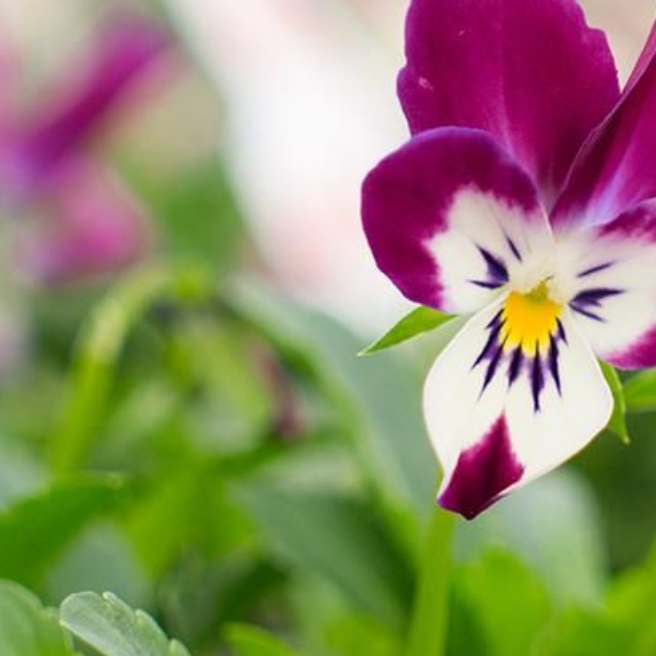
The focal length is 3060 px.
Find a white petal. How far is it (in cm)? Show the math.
Position in the image: (507, 414)
Endpoints: (437, 454), (599, 364)
Size in pixels = sqrt((599 - 437)^2 + (454 - 364)^2) = 185 px
Actual size: about 1.3 cm
Distance = focal length * actual size / size in pixels = 3060 * 1.3 / 185 = 21.5 cm
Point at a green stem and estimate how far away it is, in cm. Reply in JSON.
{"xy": [429, 639], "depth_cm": 24.0}
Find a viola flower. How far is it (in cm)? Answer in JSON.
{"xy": [568, 204], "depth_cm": 22.1}
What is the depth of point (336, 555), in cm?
27.1
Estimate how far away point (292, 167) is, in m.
0.392
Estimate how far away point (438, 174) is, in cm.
21.1
